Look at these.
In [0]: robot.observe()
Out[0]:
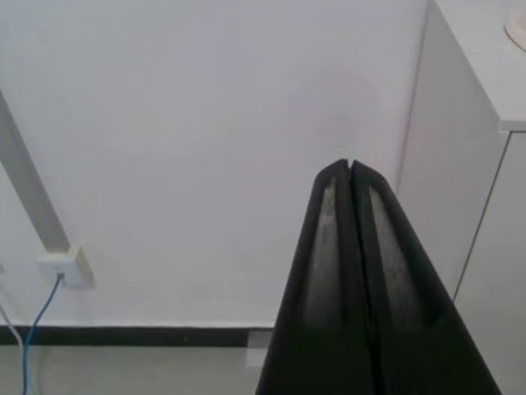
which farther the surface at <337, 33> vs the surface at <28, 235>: the surface at <28, 235>
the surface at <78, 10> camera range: 65.3 cm
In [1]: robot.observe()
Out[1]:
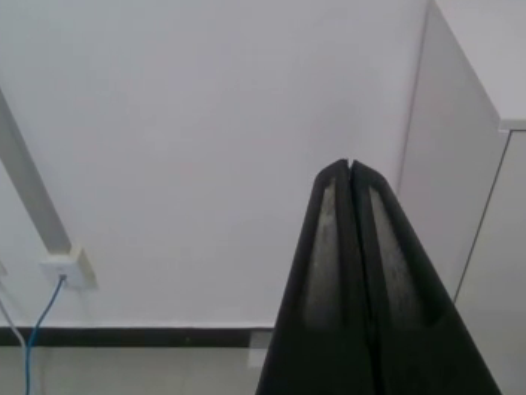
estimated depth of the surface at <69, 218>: 90.7 cm
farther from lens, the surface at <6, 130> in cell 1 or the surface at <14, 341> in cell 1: the surface at <14, 341> in cell 1
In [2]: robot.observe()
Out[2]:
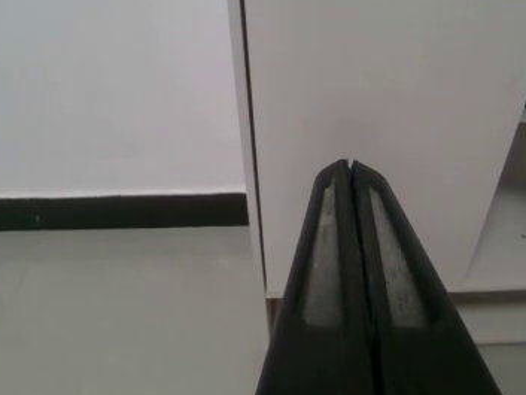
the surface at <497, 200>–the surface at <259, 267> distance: 42.1 cm
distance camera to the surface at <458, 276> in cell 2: 61.9 cm
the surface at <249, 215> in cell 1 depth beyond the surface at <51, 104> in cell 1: 12.8 cm
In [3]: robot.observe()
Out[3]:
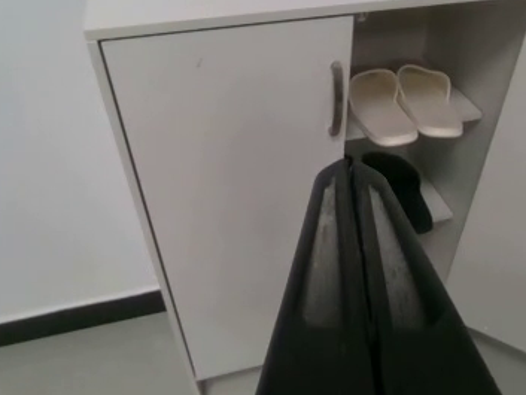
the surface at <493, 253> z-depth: 82.9 cm
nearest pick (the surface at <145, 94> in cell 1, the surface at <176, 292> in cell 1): the surface at <145, 94> in cell 1
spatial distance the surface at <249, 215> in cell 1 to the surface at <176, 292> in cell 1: 28.2 cm
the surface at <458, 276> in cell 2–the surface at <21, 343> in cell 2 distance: 67.4 cm
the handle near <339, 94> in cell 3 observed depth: 56.6 cm
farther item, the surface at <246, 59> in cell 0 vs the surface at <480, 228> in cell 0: the surface at <246, 59> in cell 0
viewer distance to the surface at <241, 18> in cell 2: 39.2 cm
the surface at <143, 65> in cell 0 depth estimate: 69.5 cm
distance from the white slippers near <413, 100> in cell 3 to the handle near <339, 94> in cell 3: 23.8 cm
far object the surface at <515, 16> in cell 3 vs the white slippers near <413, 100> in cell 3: the white slippers near <413, 100> in cell 3
